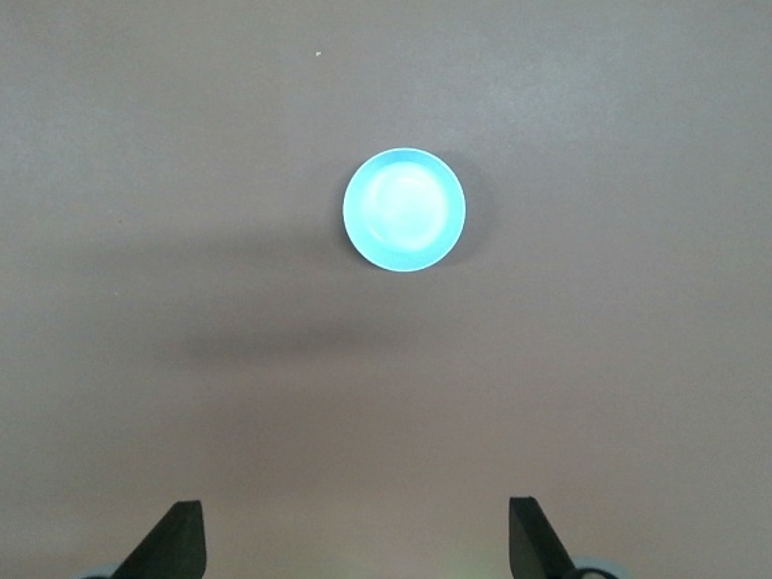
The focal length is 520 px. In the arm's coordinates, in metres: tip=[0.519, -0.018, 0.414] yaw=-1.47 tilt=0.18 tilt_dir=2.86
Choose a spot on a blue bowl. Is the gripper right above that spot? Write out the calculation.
Blue bowl: at (404, 199)
Where the gripper would land: (401, 271)
Error right in the image ~ 0.002 m
Error up in the image ~ 0.072 m
Image right, in the arm's axes = (cos(yaw), sin(yaw)) = (cos(-1.47), sin(-1.47)) = (0.101, -0.995)
Image up, in the arm's axes = (-sin(yaw), cos(yaw)) = (0.995, 0.101)
Move = error right * image right + error up * image up = 0.002 * (0.101, -0.995) + 0.072 * (0.995, 0.101) = (0.072, 0.005) m
Goal = tip + move = (0.519, -0.018) + (0.072, 0.005) = (0.591, -0.013) m
Length of the move = sqrt(0.072**2 + 0.005**2) = 0.072 m
Lined up (within 0.02 m)? 0.072 >= 0.02, so no
